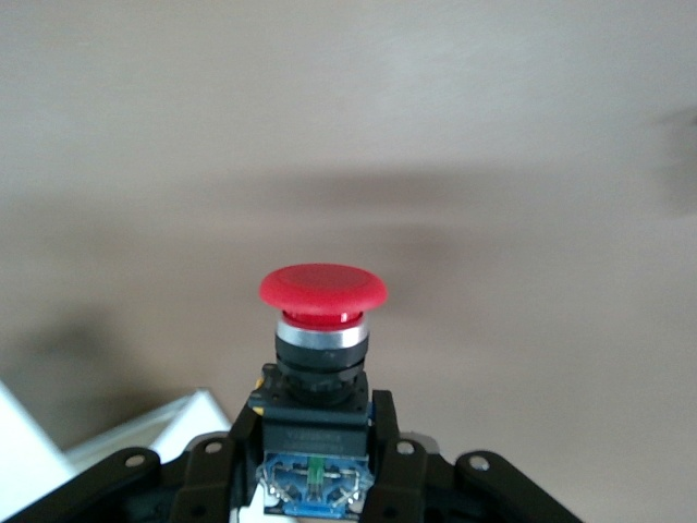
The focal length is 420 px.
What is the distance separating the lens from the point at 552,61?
30.7cm

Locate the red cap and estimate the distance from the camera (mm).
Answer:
(322, 290), 124 mm

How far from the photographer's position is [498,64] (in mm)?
312

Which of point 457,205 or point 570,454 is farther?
point 570,454

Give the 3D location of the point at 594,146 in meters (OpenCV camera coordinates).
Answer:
(0.186, -0.089, 0.319)

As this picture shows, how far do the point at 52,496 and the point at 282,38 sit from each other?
327 mm

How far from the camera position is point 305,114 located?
0.343 meters

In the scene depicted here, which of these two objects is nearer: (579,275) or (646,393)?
(579,275)

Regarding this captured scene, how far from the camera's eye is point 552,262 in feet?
1.151

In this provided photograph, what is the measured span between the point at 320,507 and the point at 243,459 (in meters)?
0.030

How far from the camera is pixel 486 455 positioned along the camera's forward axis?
4.30 inches

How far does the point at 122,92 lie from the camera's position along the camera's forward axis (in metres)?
0.359

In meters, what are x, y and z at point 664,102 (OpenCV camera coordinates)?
(0.229, -0.117, 0.304)

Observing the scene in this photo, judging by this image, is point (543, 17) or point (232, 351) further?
point (232, 351)

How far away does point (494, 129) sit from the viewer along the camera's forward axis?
0.326m

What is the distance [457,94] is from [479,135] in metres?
0.036

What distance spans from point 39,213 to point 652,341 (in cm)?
57.7

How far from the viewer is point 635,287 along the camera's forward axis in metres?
0.347
